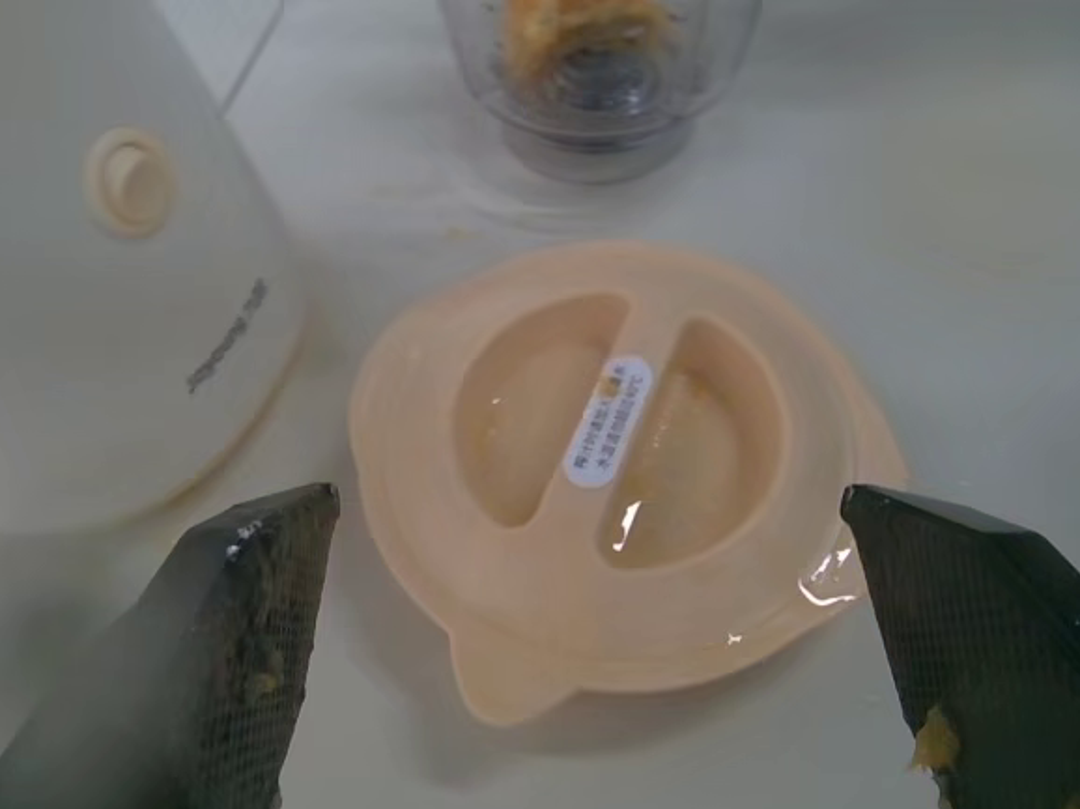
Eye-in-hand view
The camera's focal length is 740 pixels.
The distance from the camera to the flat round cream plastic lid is 7 inches.
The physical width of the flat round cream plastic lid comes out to 5 inches.
